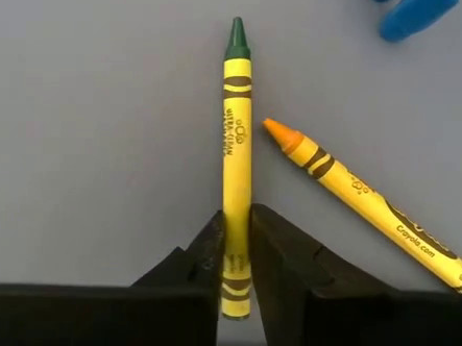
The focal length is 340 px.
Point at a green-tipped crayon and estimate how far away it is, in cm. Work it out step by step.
Position in the image: (236, 149)
Opposite edges: (236, 18), (236, 318)
Span in the image = 318 - 18 = 300 px
Physical span: about 8.9 cm
Distance = focal length * physical span / span in the image = 340 * 8.9 / 300 = 10.1 cm
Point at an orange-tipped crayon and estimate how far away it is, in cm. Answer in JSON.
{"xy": [371, 216], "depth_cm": 10.0}
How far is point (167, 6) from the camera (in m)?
0.103
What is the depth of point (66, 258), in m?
0.106
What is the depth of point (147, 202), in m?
0.105
